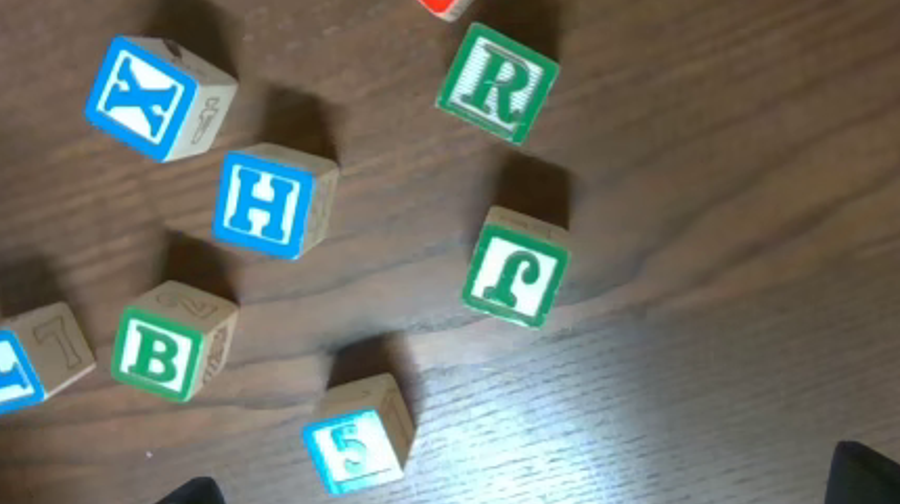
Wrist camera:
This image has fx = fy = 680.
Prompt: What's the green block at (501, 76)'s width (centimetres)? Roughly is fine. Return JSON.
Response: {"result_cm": 3}

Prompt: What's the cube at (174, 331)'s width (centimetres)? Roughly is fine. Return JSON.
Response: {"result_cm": 4}

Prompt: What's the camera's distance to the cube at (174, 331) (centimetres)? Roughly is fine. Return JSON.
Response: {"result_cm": 24}

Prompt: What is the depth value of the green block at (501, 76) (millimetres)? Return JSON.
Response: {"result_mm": 209}

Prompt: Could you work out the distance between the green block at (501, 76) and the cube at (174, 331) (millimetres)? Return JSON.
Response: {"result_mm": 144}

